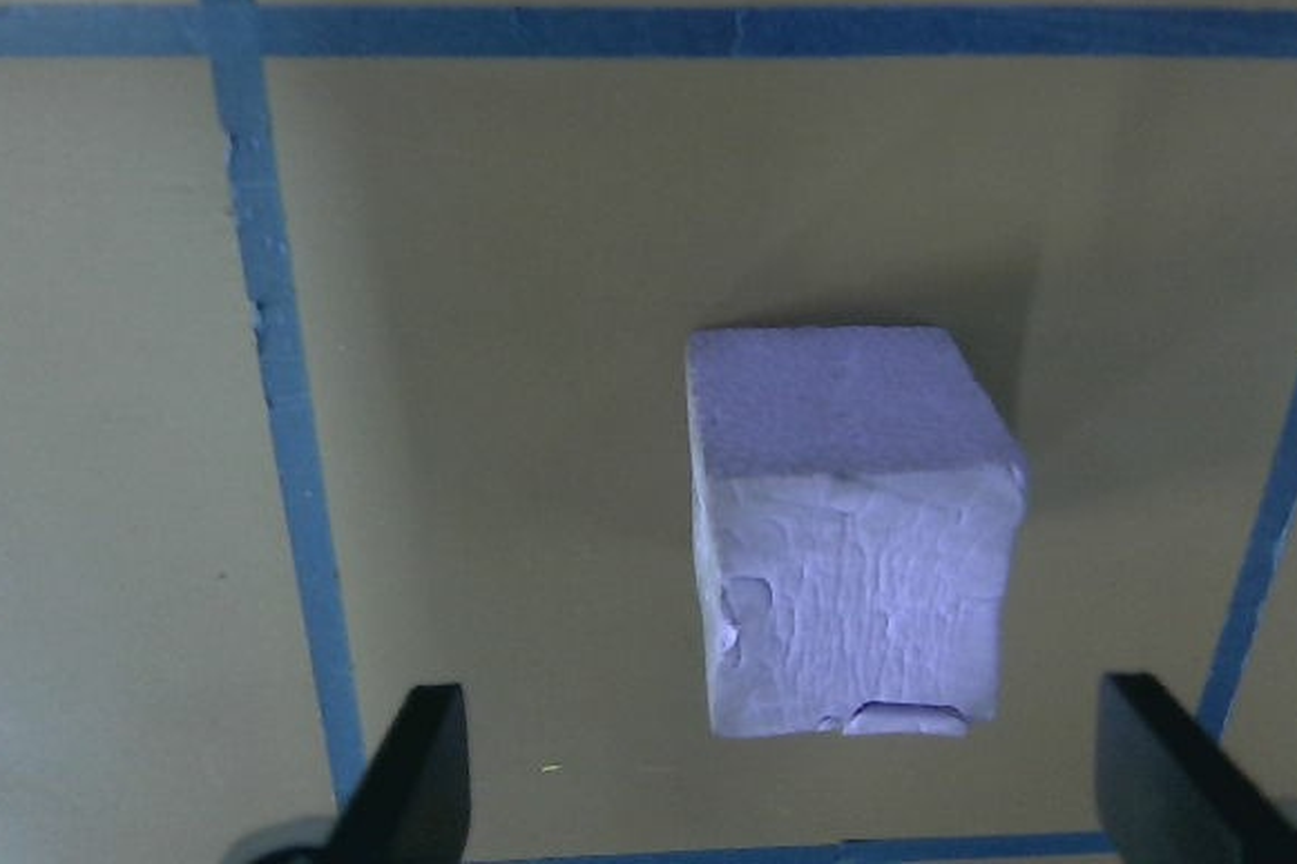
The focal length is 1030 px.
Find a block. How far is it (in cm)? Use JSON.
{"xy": [849, 532], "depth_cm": 18.0}
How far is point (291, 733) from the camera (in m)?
0.27
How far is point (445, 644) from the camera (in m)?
0.26
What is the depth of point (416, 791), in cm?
11.9
